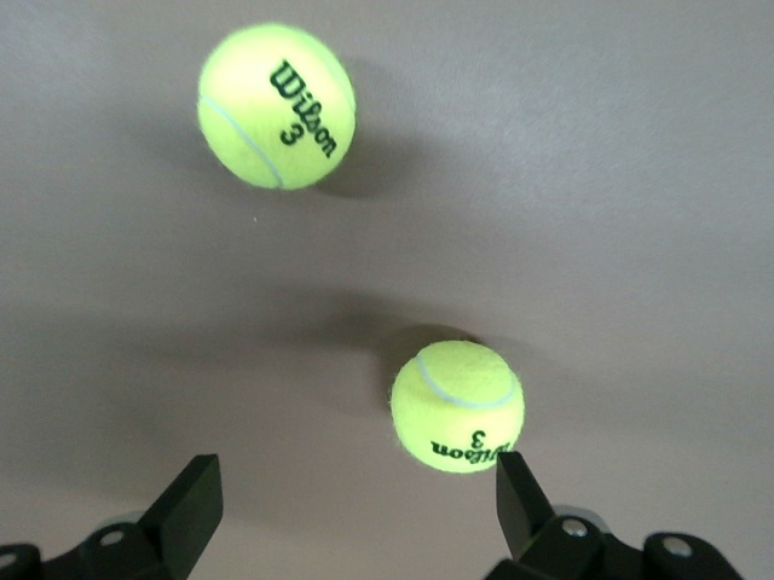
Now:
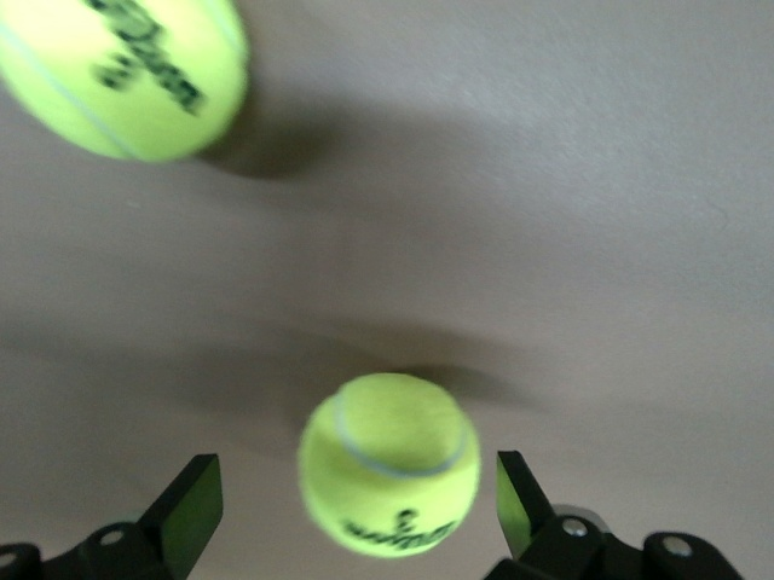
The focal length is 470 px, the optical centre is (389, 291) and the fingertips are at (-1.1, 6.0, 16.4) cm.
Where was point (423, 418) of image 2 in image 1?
[486, 368]
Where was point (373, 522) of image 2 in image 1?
[453, 442]
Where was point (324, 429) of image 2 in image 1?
[412, 379]
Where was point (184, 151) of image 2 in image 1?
[314, 181]
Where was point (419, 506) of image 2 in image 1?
[486, 429]
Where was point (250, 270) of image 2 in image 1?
[345, 268]
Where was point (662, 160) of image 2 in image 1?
[650, 176]
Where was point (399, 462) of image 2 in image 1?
[472, 398]
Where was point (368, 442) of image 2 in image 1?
[448, 384]
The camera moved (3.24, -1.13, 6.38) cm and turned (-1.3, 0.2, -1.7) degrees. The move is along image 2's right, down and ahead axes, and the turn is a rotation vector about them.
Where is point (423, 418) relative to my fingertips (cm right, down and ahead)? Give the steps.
In image 1: (486, 368)
Lens distortion: small
Without the rotation = (486, 368) rotated by (1.3, -0.2, 1.7) degrees = (482, 360)
Parallax in x = 482 - 423 = 59 px
Pixels from centre = 482 - 389 = 93 px
Depth = (focal length * move right - pixels from centre * move ahead) / parallax = (470 * 3.24 - 93 * 6.38) / 59 = (1522.8 - 593.34) / 59 = 929.46 / 59 = 15.8 cm
Right of the camera = (x - centre x) * depth / focal length = (423 - 389) * 15.8 / 470 = 1.1 cm
Down from the camera = (y - centre y) * depth / focal length = (418 - 291) * 15.8 / 470 = 4.3 cm
From the fingertips = (right, down, depth) - fingertips = (1.1, 4.3, 15.8) - (-1.1, 6.0, 16.4) = (2.2, -1.7, -0.6) cm
Between the fingers? maybe
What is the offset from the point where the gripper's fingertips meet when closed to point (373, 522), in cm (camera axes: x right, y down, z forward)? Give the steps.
In image 1: (453, 442)
Lens distortion: small
Without the rotation = (453, 442) rotated by (1.3, -0.2, 1.7) degrees = (447, 432)
Parallax in y = 432 - 522 = -90 px
Pixels from centre = 432 - 291 = 141 px
Depth = (focal length * move down - pixels from centre * move ahead) / parallax = (470 * (-1.13) - 141 * 6.38) / (-90) = (-531.1 - 899.58) / (-90) = -1430.68 / (-90) = 15.9 cm
Right of the camera = (x - centre x) * depth / focal length = (373 - 389) * 15.9 / 470 = -0.5 cm
Down from the camera = (y - centre y) * depth / focal length = (522 - 291) * 15.9 / 470 = 7.8 cm
From the fingertips = (right, down, depth) - fingertips = (-0.5, 7.8, 15.9) - (-1.1, 6.0, 16.4) = (0.6, 1.8, -0.5) cm
Between the fingers? no
